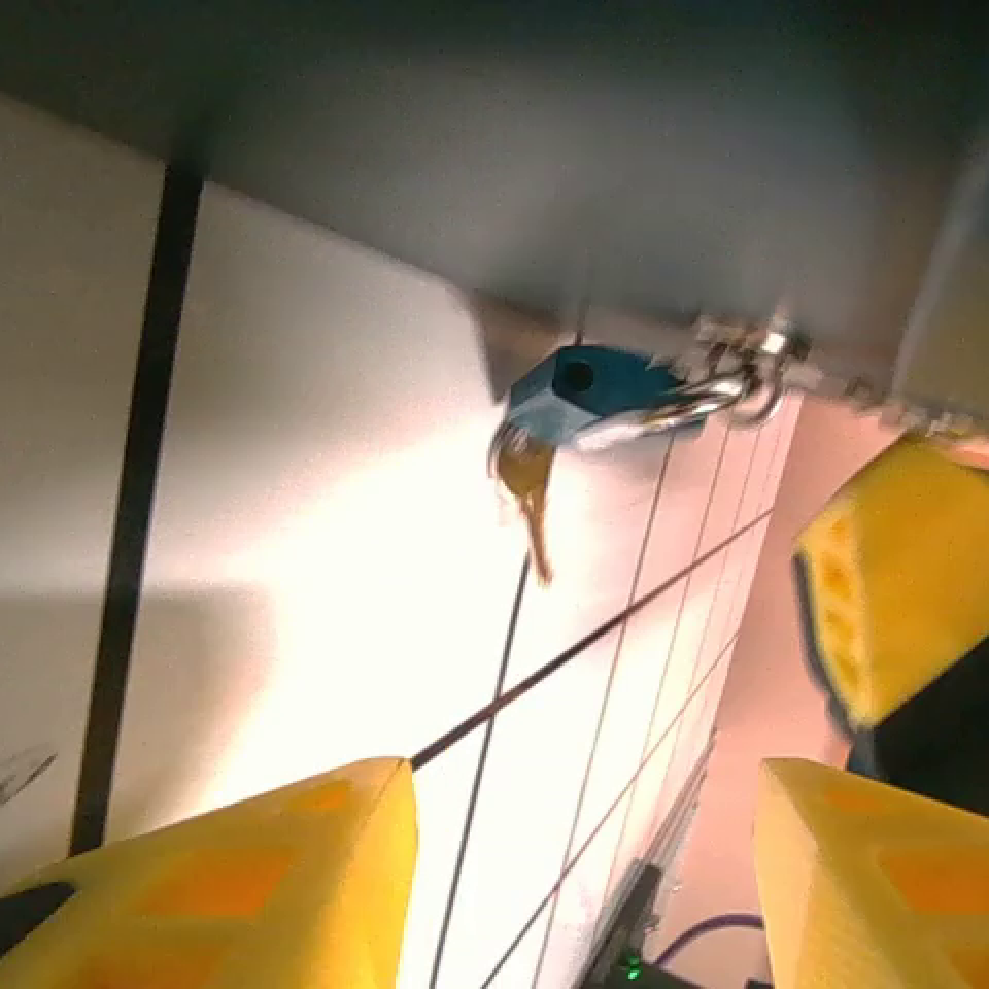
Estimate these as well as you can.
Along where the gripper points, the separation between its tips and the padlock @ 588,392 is 5.0 centimeters.
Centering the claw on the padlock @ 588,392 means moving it 0.1 centimeters to the right and 3.2 centimeters up.
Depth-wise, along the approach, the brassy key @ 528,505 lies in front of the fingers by 7.4 centimeters.
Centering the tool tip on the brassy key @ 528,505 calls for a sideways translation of 1.1 centimeters to the left.
